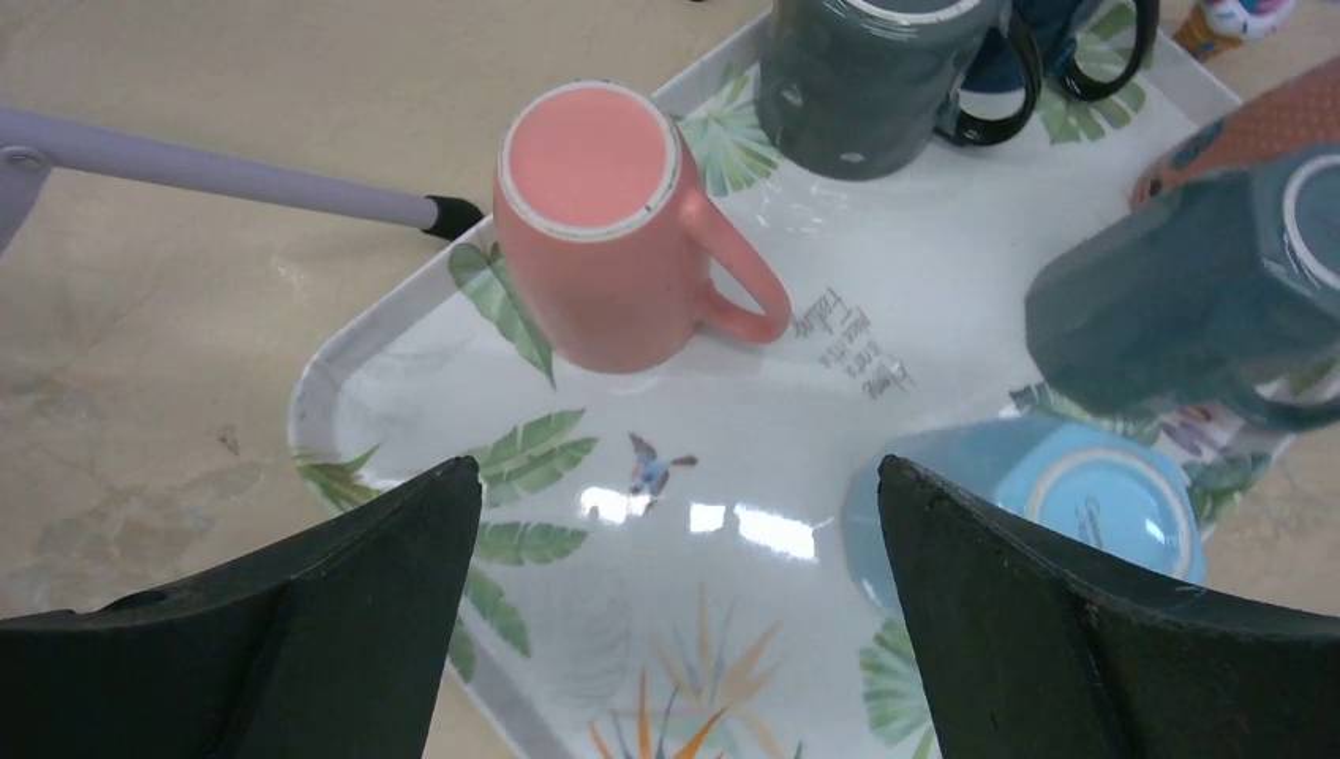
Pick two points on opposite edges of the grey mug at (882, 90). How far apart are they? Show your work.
Real span ≈ 12.0 cm
Edge pixels: (757, 90), (1040, 90)
Apparent span = 1040 - 757 = 283 px
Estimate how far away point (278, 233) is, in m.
0.315
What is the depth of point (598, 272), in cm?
21.7
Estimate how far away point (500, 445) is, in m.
0.293
